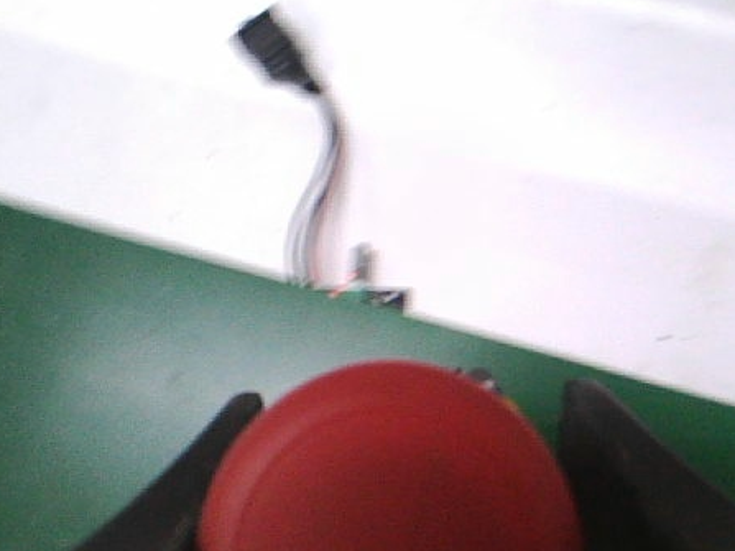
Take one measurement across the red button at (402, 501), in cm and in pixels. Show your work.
Physical size ≈ 3.6 cm
Endpoints: (204, 501), (573, 501)
Size in the image = 573 − 204 = 369 px
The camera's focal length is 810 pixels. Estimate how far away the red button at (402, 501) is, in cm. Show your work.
Depth = focal length × physical size / size in the image = 810 × 3.6 / 369 = 7.9 cm
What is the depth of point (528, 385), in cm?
23.0
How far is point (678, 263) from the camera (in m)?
0.305
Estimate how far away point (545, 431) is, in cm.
22.7
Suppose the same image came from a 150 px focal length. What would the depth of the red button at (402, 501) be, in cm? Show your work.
Depth = focal length × physical size / size in the image = 150 × 3.6 / 369 = 1.5 cm
